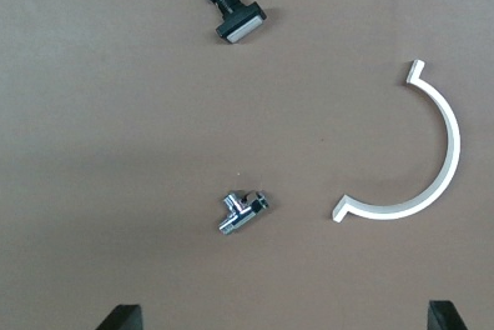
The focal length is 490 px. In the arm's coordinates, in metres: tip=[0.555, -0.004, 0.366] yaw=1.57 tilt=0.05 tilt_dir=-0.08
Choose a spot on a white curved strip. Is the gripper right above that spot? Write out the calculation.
White curved strip: at (348, 205)
Going straight down, the gripper lands at: (310, 141)
Offset right in the picture ≈ 0.041 m
Offset up in the picture ≈ -0.068 m
Picture right, in the arm's axes = (cos(yaw), sin(yaw)) = (cos(1.57), sin(1.57)) = (0.001, 1.000)
Picture up, in the arm's axes = (-sin(yaw), cos(yaw)) = (-1.000, 0.001)
Move = offset right * picture right + offset up * picture up = 0.041 * (0.001, 1.000) + (-0.068) * (-1.000, 0.001) = (0.068, 0.041) m
Target = tip + move = (0.555, -0.004) + (0.068, 0.041) = (0.623, 0.037) m
Length of the move = sqrt(0.068^2 + 0.041^2) = 0.079 m
Lined up (within 0.02 m)? 0.079 >= 0.02, so no
